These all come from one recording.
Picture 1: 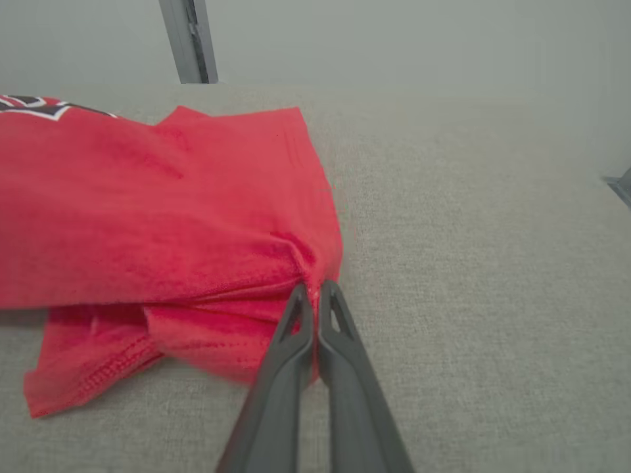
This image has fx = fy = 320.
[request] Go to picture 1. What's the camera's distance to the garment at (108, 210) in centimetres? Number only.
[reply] 13.0
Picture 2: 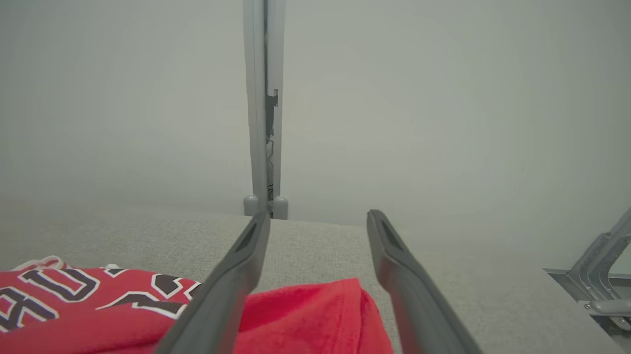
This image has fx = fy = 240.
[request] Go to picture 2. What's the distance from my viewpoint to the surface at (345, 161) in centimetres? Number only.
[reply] 55.8
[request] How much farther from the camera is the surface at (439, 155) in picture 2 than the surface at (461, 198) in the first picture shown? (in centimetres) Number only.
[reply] 31.6
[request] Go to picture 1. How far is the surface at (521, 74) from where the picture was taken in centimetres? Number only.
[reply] 58.2
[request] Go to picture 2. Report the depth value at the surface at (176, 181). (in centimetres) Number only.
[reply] 60.5
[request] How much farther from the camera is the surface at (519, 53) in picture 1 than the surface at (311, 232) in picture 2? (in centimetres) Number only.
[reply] 25.2
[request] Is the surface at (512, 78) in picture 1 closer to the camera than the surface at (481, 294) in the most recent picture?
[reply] no
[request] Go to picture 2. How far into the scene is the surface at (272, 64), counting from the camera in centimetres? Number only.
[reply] 47.7
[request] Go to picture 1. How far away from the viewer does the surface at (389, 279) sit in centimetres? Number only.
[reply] 16.7
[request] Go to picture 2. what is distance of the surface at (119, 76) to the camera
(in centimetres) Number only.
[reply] 49.2
